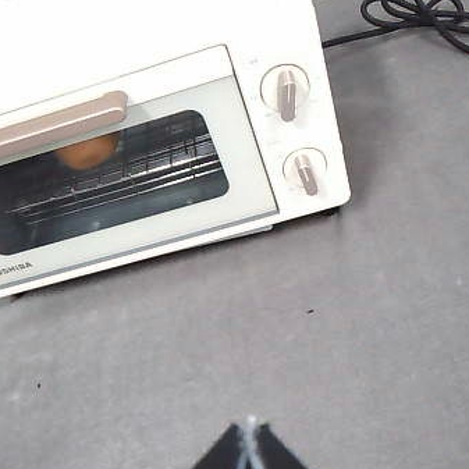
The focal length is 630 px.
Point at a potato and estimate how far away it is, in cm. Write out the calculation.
Location: (86, 153)
Edge pixels: (61, 162), (117, 146)
Size in the image = sqrt((117 - 61)**2 + (162 - 146)**2) = 58 px
Real size ~ 4.7 cm
Depth = focal length * real size / size in the image = 630 * 4.7 / 58 = 51.1 cm
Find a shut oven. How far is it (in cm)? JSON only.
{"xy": [116, 164], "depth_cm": 50.7}
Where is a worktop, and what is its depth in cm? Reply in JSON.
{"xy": [465, 331], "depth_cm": 47.7}
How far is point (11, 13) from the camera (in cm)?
54.7
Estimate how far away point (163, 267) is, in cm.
60.5
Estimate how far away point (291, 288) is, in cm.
54.8
